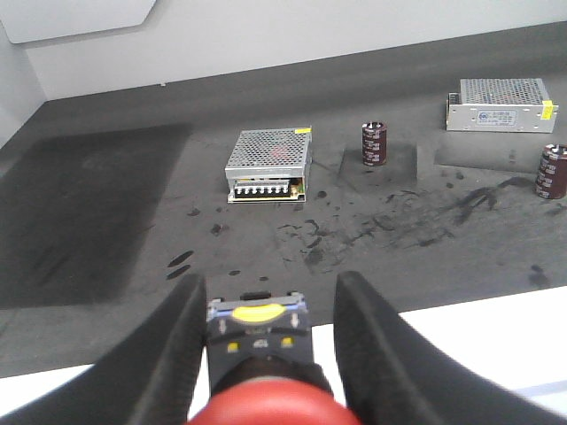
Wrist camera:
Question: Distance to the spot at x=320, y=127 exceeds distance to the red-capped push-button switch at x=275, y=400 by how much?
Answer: 613 mm more distance.

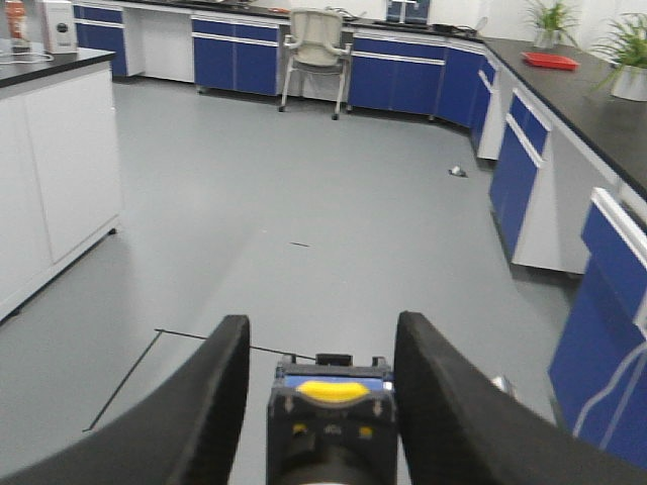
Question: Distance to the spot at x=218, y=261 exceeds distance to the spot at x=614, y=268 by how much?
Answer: 1015 mm more distance.

